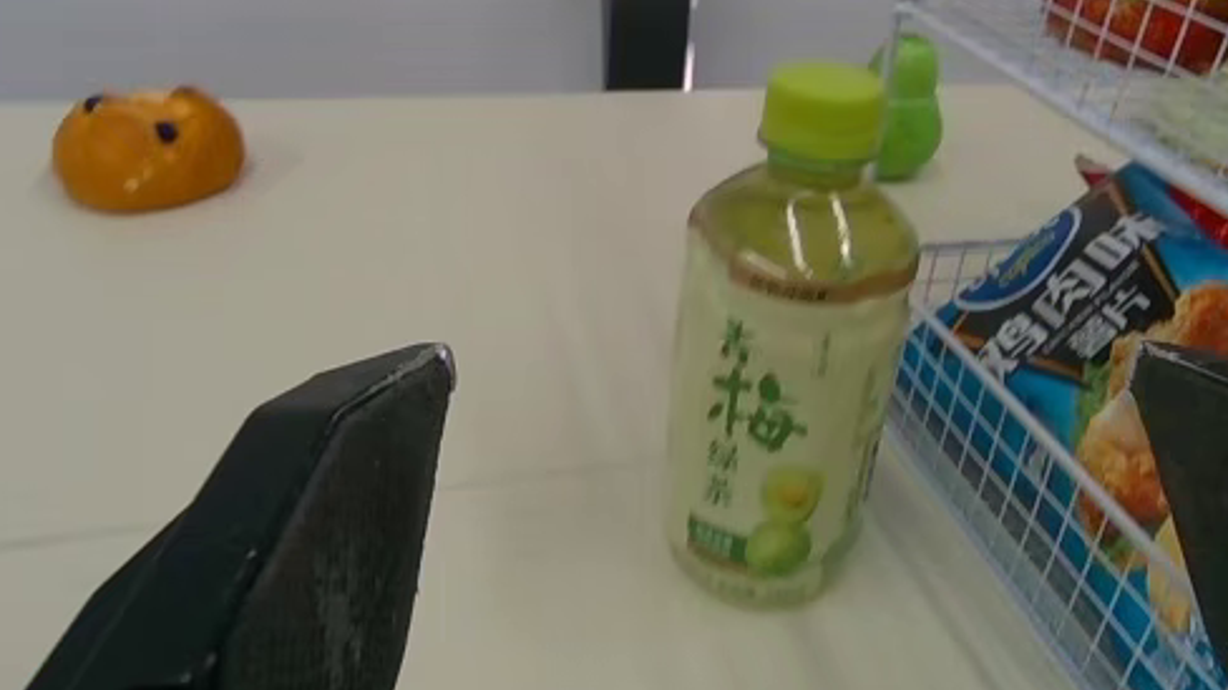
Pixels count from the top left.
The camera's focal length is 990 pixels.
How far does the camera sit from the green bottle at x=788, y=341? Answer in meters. 0.250
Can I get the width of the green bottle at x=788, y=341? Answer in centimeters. 6.2
